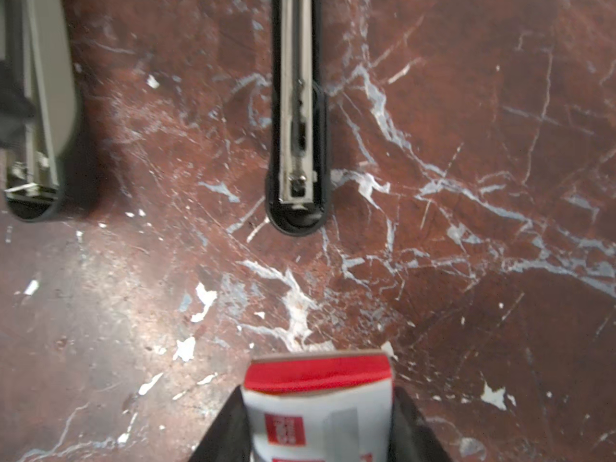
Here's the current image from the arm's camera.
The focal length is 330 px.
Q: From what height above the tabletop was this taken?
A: The camera is at 15.7cm.
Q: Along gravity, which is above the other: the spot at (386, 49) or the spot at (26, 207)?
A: It's the spot at (26, 207).
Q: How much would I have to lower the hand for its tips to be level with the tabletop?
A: The drop is 5.7cm.
